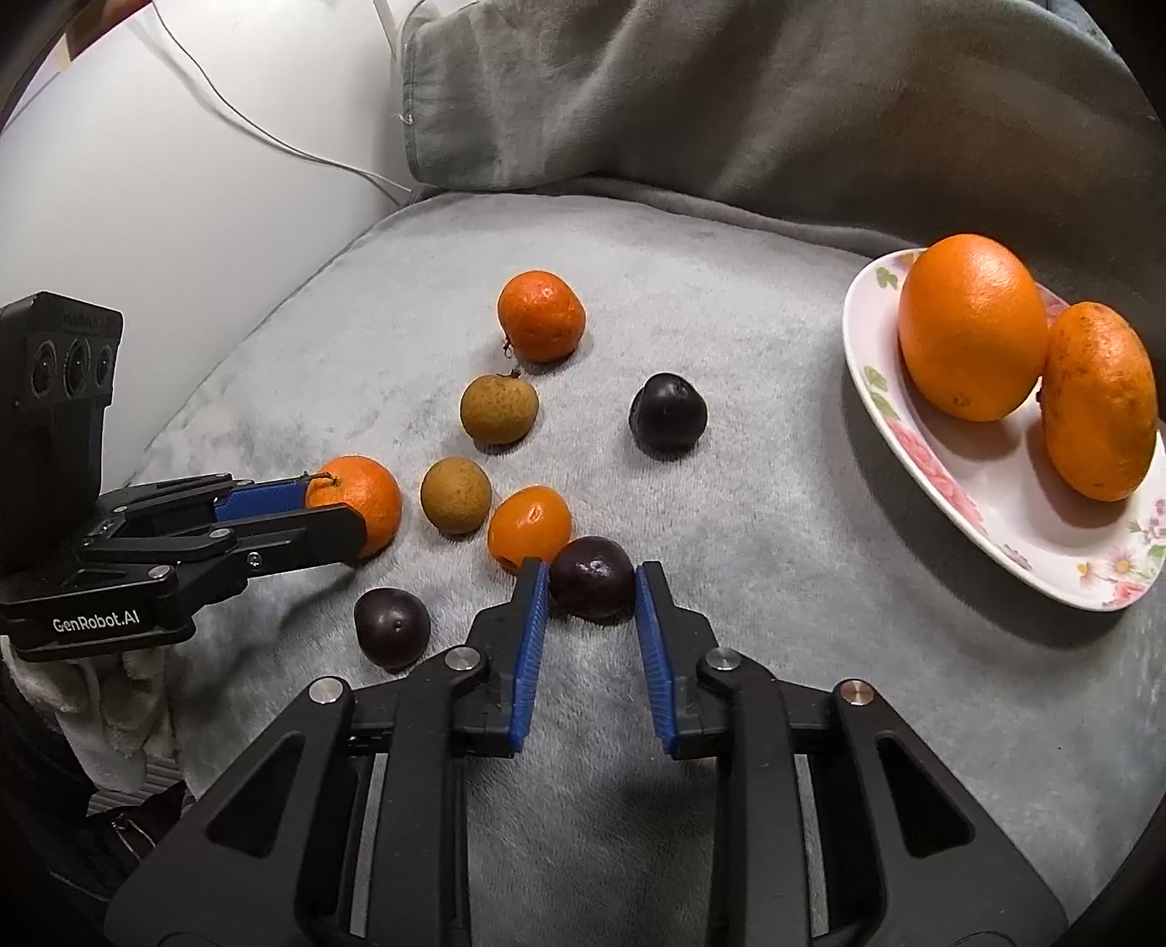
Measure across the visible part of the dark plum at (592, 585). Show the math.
Actual size ≈ 2.4 cm
Endpoints: (592, 536), (592, 622)
Size in the image = 622 − 536 = 86 px
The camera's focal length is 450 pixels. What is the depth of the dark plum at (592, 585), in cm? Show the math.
Distance from the camera = focal length × actual size / size in the image = 450 × 2.4 / 86 = 12.6 cm
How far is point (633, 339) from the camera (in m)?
0.19
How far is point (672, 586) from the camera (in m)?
0.12
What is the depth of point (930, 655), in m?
0.09
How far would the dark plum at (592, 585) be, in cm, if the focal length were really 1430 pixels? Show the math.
Distance from the camera = focal length × actual size / size in the image = 1430 × 2.4 / 86 = 39.9 cm
